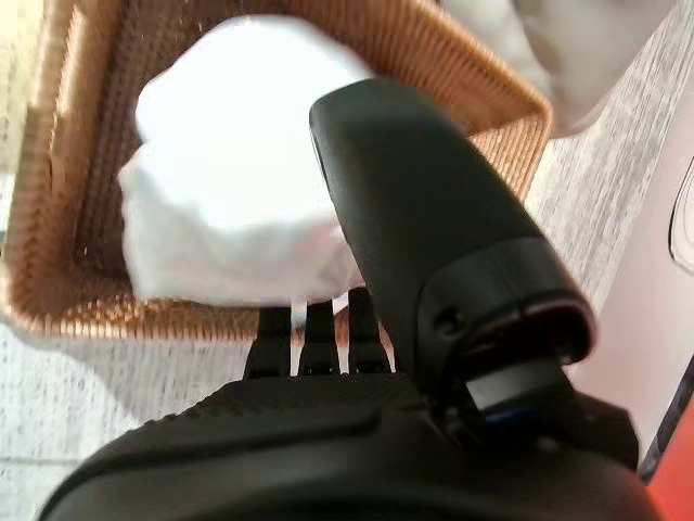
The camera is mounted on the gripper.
Tell me the distance between pixel (552, 421) and pixel (560, 397). (in centimeters) Return JSON.
Answer: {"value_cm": 0.4}
What's the range from the camera to pixel (560, 397) in centimeters? Return JSON.
Answer: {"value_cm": 4.8}
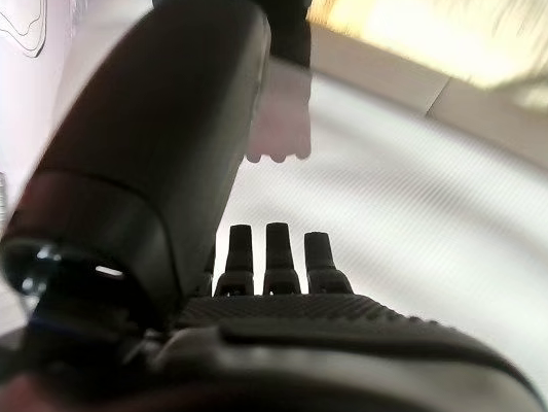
Tell me the distance between pixel (517, 274) and pixel (379, 244). (in centimeters) Return JSON.
Answer: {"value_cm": 13.3}
What's the range from the camera to pixel (450, 265) in centimeters? Return JSON.
Answer: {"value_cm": 34.2}
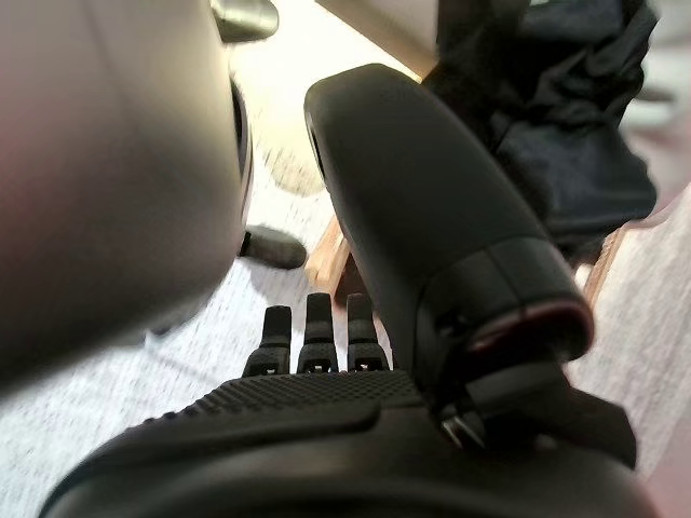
Tell me the distance between pixel (642, 72) and pixel (290, 104). (in centimeters) Return JSON.
Answer: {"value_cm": 58.5}
What's the range from the camera to pixel (457, 100) in centimeters? Return JSON.
Answer: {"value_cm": 48.7}
